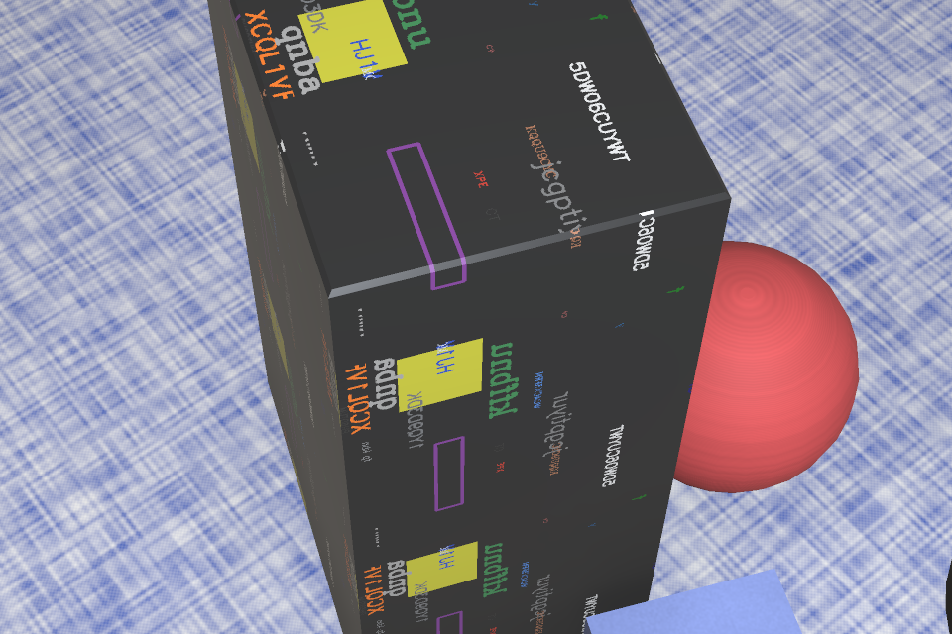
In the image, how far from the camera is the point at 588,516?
12.94 inches

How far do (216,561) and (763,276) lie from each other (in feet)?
0.453

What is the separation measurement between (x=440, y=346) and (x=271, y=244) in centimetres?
6.3

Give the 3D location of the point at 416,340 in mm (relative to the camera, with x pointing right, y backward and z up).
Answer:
(-9, -263, -3)

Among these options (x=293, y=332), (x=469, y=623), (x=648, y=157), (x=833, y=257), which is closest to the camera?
(x=648, y=157)

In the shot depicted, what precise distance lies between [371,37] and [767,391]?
136mm

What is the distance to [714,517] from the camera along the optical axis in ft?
1.342

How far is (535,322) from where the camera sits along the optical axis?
26.9 cm

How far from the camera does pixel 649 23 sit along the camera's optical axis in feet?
1.636

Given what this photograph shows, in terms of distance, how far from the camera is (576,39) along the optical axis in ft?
0.904

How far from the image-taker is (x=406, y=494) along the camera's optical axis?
30.0cm

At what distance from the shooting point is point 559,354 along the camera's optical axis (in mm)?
279

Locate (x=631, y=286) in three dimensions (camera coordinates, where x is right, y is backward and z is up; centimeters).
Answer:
(2.4, -27.0, 0.5)

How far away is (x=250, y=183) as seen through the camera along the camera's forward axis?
1.084ft

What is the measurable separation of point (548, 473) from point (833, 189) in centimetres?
18.5

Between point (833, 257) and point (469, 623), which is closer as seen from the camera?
point (469, 623)

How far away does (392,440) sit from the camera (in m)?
0.284

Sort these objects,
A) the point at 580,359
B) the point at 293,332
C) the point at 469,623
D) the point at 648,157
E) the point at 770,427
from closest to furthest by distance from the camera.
the point at 648,157
the point at 580,359
the point at 293,332
the point at 469,623
the point at 770,427

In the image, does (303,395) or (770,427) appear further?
(770,427)

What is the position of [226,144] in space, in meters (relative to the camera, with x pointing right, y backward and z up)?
(-0.066, -0.472, 0.046)

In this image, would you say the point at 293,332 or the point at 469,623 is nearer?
the point at 293,332

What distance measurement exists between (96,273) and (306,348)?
162mm

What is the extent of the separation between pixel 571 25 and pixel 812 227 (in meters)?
0.195
